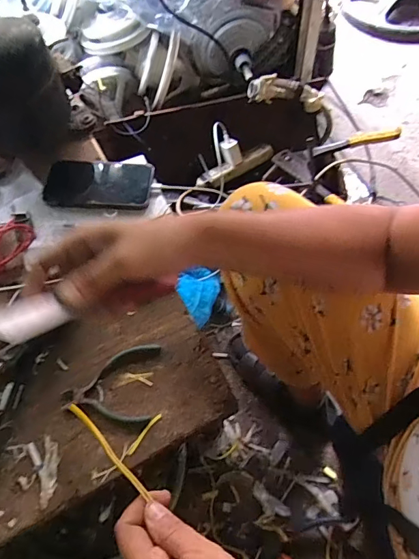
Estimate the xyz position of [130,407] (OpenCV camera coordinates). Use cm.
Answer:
(-9.4, 15.3, 49.5)

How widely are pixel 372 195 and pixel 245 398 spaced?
0.556m

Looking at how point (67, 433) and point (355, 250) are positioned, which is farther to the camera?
point (67, 433)

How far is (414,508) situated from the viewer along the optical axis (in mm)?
362

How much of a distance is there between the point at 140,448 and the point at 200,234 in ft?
0.906

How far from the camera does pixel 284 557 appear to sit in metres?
0.678

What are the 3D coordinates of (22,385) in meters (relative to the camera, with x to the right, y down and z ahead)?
(-0.233, 0.131, 0.514)

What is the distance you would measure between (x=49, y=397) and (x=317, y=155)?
0.675 m

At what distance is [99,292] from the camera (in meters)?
0.308

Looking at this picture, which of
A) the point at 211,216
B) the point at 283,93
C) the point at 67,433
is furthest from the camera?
the point at 283,93

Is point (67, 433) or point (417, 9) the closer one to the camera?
point (67, 433)

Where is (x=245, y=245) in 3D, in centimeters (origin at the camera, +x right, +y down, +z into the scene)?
(3.1, -3.0, 35.9)

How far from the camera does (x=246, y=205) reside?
453mm

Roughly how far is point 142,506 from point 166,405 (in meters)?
0.188

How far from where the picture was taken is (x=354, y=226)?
1.281 feet

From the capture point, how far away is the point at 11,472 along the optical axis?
47.4cm

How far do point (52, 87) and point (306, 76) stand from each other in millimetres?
582

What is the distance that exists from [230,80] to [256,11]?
134mm

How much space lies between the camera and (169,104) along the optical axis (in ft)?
2.867

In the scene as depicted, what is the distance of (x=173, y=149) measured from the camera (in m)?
0.900

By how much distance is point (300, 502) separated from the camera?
2.379 ft

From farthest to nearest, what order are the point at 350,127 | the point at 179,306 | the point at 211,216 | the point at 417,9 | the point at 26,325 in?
1. the point at 417,9
2. the point at 350,127
3. the point at 179,306
4. the point at 211,216
5. the point at 26,325

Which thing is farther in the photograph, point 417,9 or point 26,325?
point 417,9
